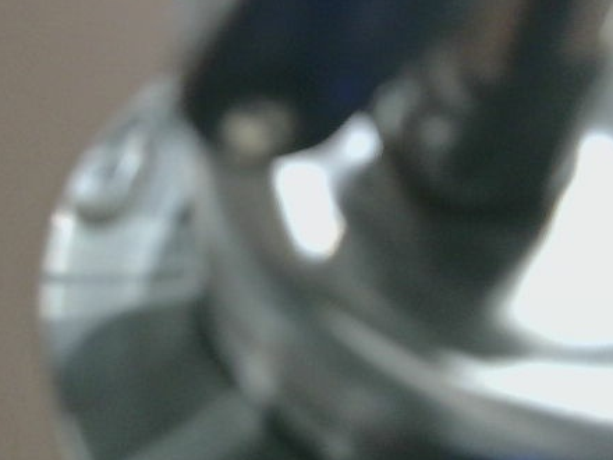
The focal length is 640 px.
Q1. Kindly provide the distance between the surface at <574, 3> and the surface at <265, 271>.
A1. 16.8 cm.

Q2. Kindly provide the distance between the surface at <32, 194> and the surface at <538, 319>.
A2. 25.8 cm.

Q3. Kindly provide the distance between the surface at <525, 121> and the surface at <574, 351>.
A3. 10.2 cm.

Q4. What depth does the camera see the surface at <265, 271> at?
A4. 28.9 cm.

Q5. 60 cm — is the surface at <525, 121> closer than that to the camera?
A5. Yes.

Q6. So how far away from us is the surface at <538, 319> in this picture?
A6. 26.8 cm.

